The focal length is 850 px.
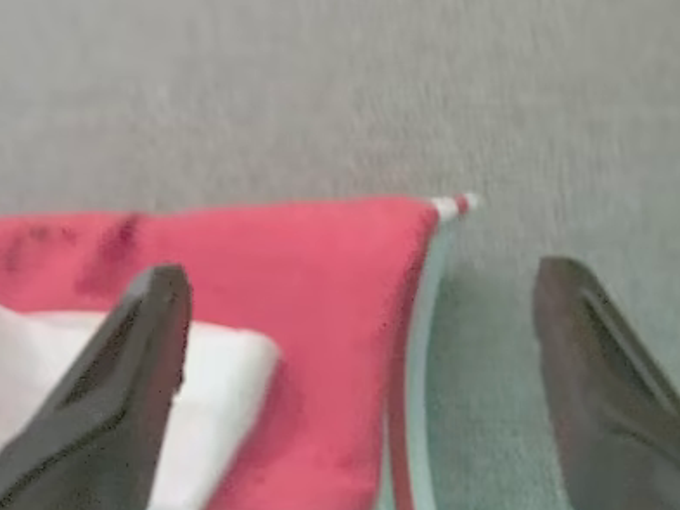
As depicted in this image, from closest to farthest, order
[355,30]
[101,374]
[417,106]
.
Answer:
[101,374], [417,106], [355,30]

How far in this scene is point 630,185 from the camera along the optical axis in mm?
201

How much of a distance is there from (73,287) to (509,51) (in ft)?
0.444

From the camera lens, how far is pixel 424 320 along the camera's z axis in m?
0.184

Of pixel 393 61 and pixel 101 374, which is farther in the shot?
pixel 393 61

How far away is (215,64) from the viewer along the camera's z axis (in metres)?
0.254

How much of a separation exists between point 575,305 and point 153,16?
0.216m

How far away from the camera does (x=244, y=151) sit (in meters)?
0.227

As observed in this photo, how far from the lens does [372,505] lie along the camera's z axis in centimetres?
15.0

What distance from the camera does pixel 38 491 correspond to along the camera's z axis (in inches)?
3.01

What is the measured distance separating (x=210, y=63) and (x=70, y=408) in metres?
0.185

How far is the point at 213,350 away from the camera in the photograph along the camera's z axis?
161 mm

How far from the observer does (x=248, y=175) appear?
0.723 feet

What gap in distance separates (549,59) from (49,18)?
169mm

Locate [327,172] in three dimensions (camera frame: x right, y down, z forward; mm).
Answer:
(-3, -21, 217)

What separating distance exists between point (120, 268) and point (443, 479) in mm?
80

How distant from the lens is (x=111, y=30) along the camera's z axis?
0.276 metres

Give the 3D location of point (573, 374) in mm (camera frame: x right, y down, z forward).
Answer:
(26, 13, 94)

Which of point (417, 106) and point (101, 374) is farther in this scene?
point (417, 106)

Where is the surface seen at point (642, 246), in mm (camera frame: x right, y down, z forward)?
(68, -2, 190)

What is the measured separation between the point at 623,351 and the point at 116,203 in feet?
0.517

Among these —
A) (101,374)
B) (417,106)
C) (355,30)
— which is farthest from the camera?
(355,30)
